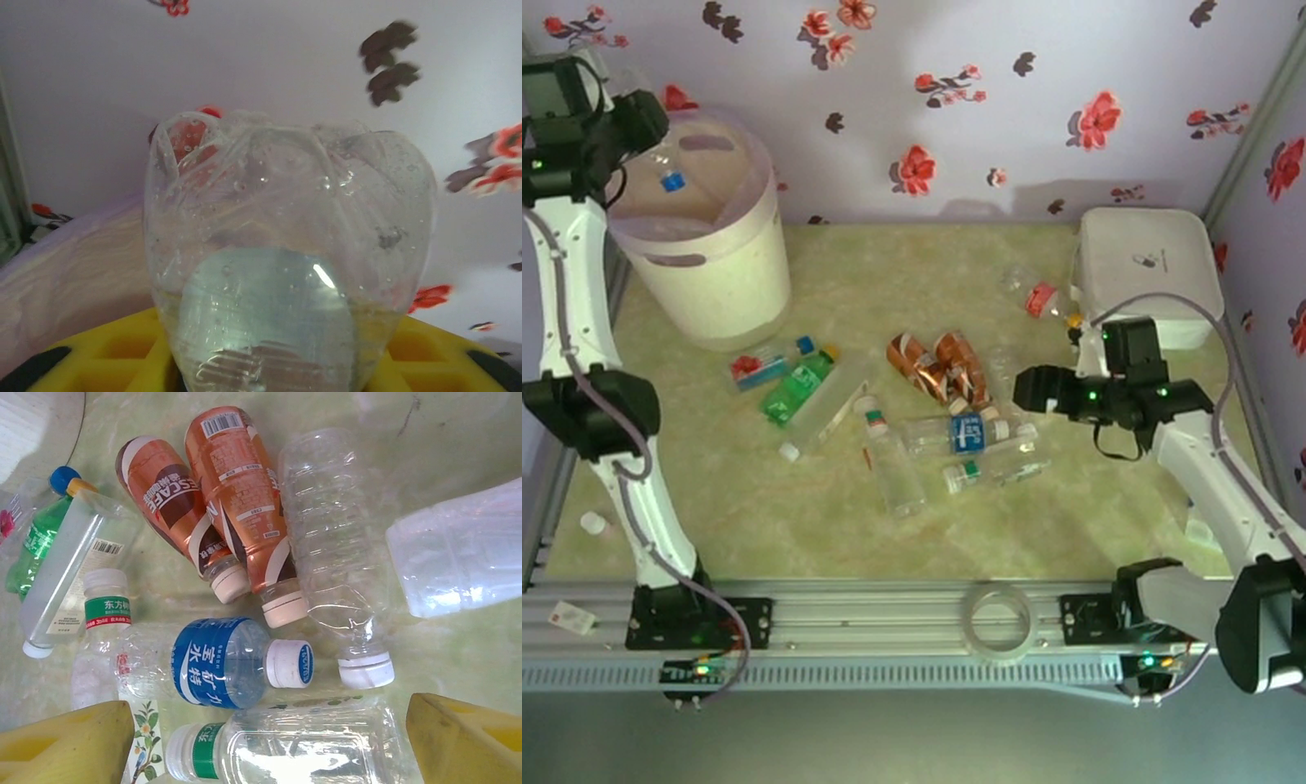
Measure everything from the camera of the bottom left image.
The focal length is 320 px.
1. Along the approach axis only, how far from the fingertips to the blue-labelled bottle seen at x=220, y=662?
9 cm along the approach axis.
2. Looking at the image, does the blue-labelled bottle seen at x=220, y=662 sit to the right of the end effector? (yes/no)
No
